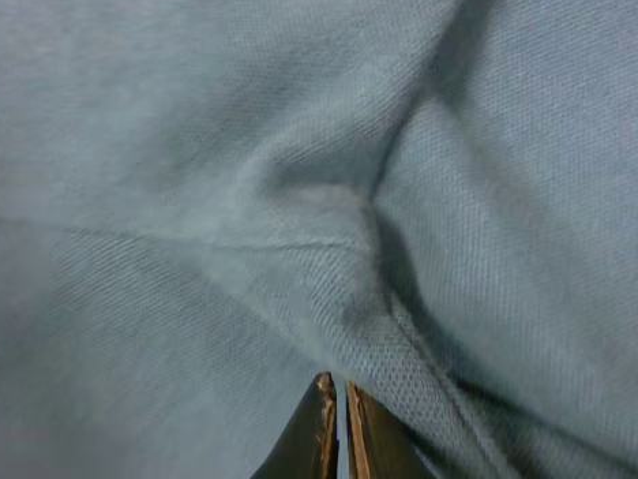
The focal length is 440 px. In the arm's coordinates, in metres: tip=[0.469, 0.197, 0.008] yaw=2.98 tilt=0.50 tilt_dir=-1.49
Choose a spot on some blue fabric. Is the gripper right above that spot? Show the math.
Blue fabric: pixel (423, 190)
Going straight down, the gripper lands at: (355, 381)
Gap right in the image ≈ 0.016 m
Gap up in the image ≈ 0.045 m
Image right, in the arm's axes = (cos(yaw), sin(yaw)) = (cos(2.98), sin(2.98)) = (-0.987, 0.161)
Image up, in the arm's axes = (-sin(yaw), cos(yaw)) = (-0.161, -0.987)
Move = gap right · image right + gap up · image up = 0.016 · (-0.987, 0.161) + 0.045 · (-0.161, -0.987) = (-0.023, -0.042) m
New position = tip + move = (0.469, 0.197) + (-0.023, -0.042) = (0.446, 0.155) m
Length of the move = √((-0.023)² + (-0.042)²) = 0.048 m
Lined up (within 0.02 m)? 0.048 ≥ 0.02, so no
